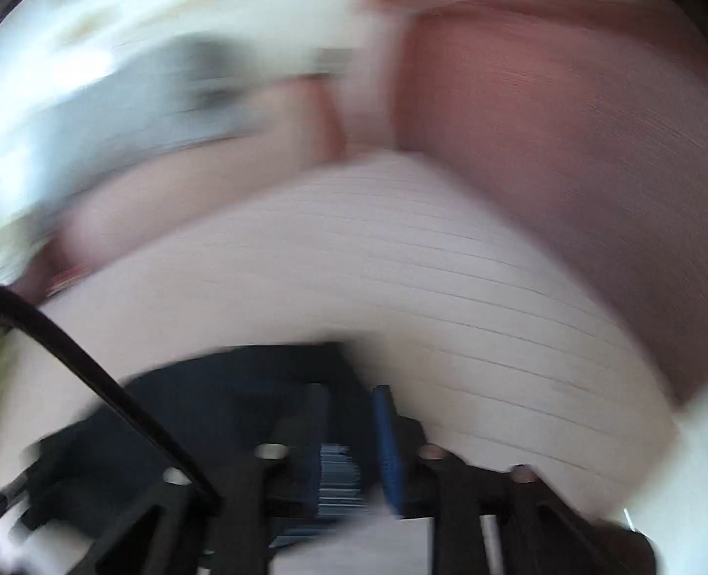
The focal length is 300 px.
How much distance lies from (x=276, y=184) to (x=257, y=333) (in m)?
0.39

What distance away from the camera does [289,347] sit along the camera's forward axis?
0.25 meters

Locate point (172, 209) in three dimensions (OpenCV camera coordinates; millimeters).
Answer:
(-380, -174, 541)

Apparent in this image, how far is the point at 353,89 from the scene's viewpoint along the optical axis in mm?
575

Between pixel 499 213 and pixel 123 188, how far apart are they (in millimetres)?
723

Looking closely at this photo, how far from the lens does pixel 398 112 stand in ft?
1.77

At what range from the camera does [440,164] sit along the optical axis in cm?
53.6

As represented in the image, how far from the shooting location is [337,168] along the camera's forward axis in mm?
572

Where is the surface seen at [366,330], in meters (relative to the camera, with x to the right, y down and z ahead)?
(0.011, 0.037, 0.262)

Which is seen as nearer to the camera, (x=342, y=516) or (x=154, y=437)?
(x=154, y=437)

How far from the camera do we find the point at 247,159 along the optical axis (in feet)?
1.75

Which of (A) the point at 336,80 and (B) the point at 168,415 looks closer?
(B) the point at 168,415

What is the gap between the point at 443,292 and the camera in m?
0.28

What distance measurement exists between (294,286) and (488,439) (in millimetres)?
241

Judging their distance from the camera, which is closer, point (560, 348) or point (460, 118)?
point (560, 348)

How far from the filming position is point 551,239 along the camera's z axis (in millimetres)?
320

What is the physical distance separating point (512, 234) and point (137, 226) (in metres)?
0.71
